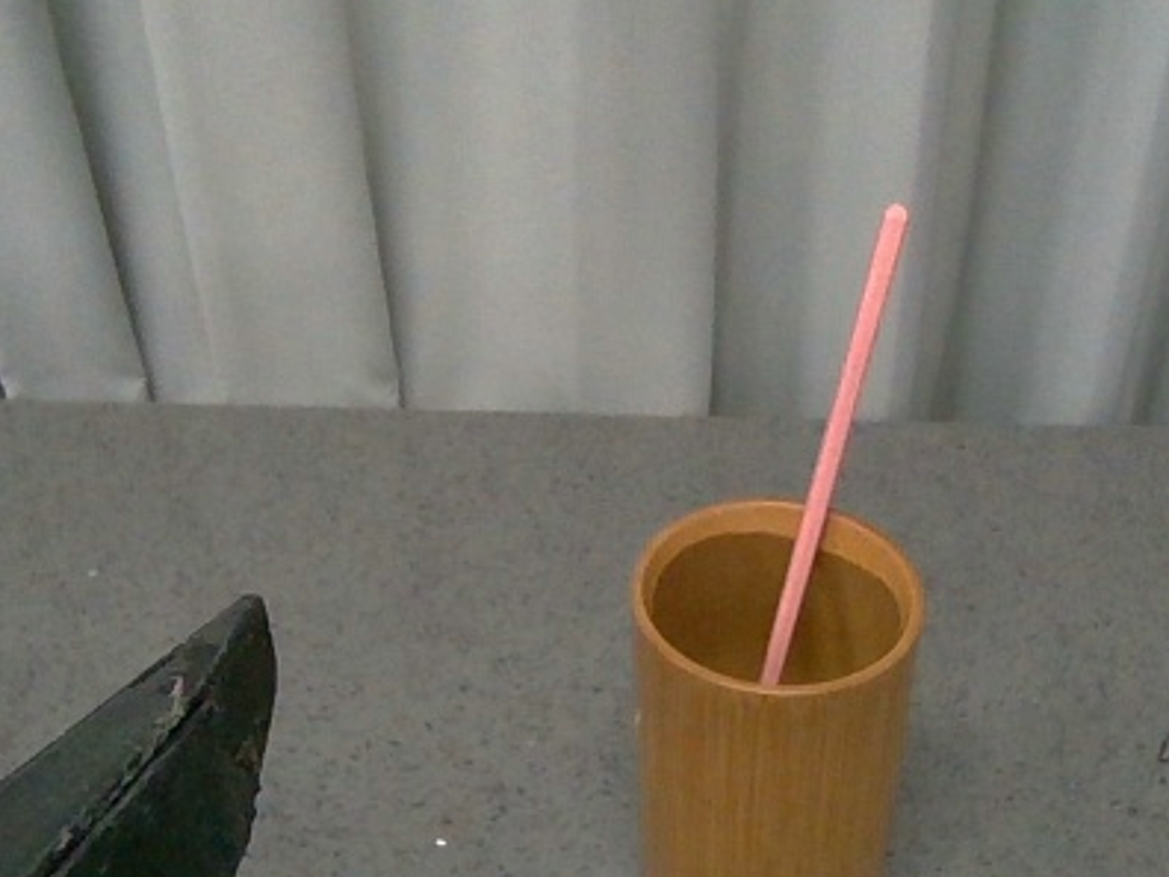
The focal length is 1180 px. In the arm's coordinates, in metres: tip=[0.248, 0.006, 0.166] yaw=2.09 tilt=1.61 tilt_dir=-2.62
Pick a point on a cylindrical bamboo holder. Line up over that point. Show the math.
Cylindrical bamboo holder: at (774, 795)
Spot straight below the gripper: below the image
Gap right in the image ≈ 0.023 m
Gap up in the image ≈ 0.151 m
Image right, in the arm's axes = (cos(yaw), sin(yaw)) = (cos(2.09), sin(2.09)) = (-0.496, 0.868)
Image up, in the arm's axes = (-sin(yaw), cos(yaw)) = (-0.868, -0.496)
Move = gap right × image right + gap up × image up = 0.023 × (-0.496, 0.868) + 0.151 × (-0.868, -0.496) = (-0.142, -0.055) m
New position = tip + move = (0.248, 0.006) + (-0.142, -0.055) = (0.106, -0.049) m
Distance to move = √((-0.142)² + (-0.055)²) = 0.152 m
Lined up to begin with (within 0.02 m)? 0.152 ≥ 0.02, so no
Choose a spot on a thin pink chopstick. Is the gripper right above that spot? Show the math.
Thin pink chopstick: at (836, 438)
Spot straight below the gripper: below the image
Gap right in the image ≈ 0.047 m
Gap up in the image ≈ 0.225 m
Image right, in the arm's axes = (cos(yaw), sin(yaw)) = (cos(2.09), sin(2.09)) = (-0.496, 0.868)
Image up, in the arm's axes = (-sin(yaw), cos(yaw)) = (-0.868, -0.496)
Move = gap right × image right + gap up × image up = 0.047 × (-0.496, 0.868) + 0.225 × (-0.868, -0.496) = (-0.219, -0.071) m
New position = tip + move = (0.248, 0.006) + (-0.219, -0.071) = (0.029, -0.065) m
Distance to move = √((-0.219)² + (-0.071)²) = 0.230 m
Lined up (within 0.02 m)? 0.230 ≥ 0.02, so no
